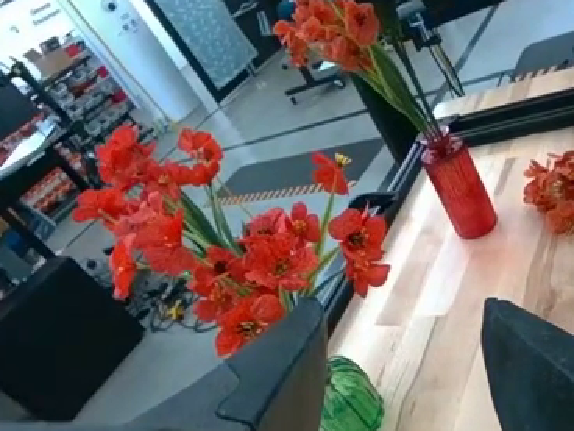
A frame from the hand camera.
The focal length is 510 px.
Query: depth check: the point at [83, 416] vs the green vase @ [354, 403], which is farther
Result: point at [83, 416]
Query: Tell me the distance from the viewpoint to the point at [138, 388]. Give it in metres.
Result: 2.43
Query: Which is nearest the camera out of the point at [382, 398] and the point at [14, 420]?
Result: point at [382, 398]
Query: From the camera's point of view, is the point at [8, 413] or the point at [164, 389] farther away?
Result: point at [8, 413]
